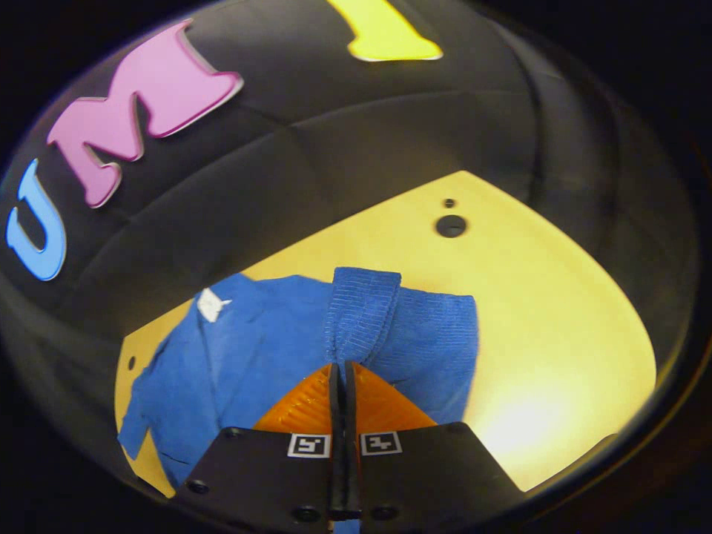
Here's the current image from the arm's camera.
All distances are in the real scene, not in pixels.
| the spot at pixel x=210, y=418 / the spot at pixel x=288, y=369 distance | 6.8 inches. |
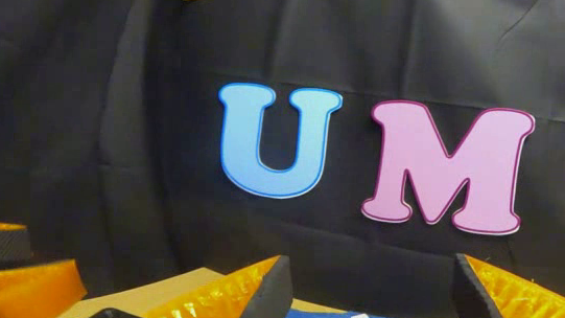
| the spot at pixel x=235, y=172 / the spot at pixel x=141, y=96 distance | 17.6 inches. |
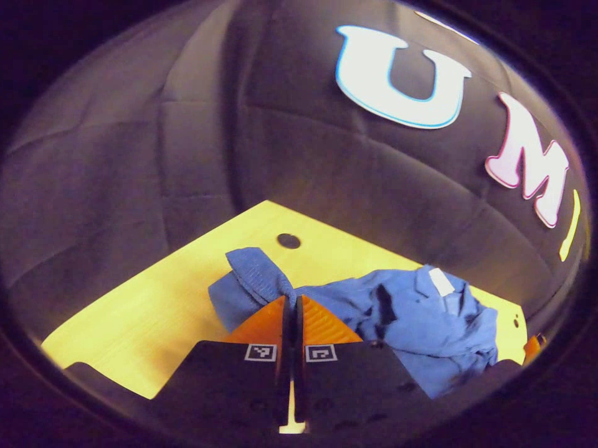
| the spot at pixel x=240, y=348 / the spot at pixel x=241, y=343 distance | 0.4 inches. |
